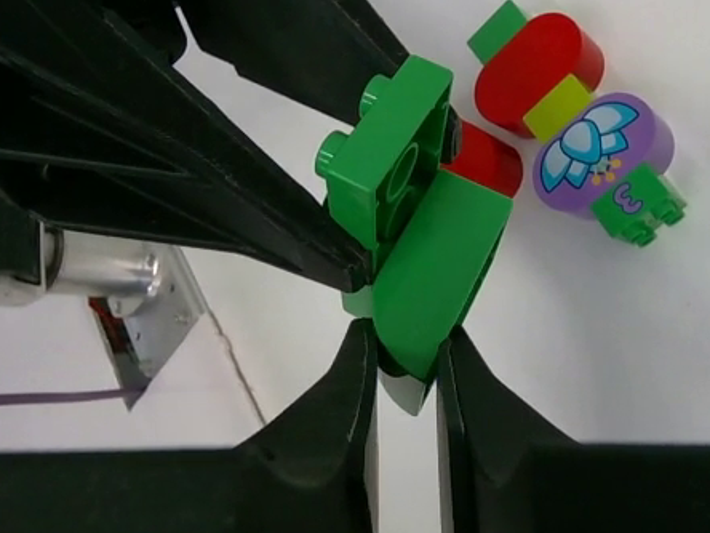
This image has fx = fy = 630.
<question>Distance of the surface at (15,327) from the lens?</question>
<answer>roughly 0.720 m</answer>
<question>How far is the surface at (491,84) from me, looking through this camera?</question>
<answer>roughly 0.314 m</answer>
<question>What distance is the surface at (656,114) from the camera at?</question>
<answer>roughly 0.287 m</answer>
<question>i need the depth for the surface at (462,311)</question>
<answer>roughly 0.132 m</answer>
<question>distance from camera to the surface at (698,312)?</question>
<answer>roughly 0.269 m</answer>
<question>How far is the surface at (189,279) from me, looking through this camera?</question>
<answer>roughly 0.520 m</answer>
